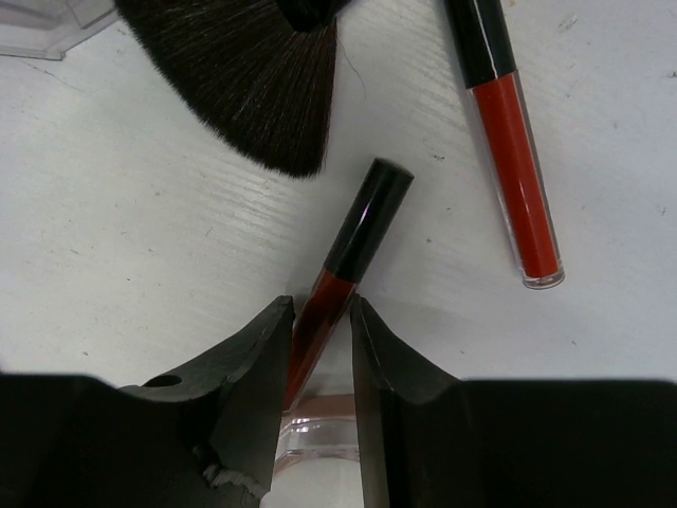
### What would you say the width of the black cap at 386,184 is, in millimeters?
13 millimeters

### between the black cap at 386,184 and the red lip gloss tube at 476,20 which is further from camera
the black cap

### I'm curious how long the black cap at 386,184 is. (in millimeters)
39 millimeters

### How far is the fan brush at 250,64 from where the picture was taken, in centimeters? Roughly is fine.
11 centimeters

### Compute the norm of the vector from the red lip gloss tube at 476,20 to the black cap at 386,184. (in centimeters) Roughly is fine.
5 centimeters

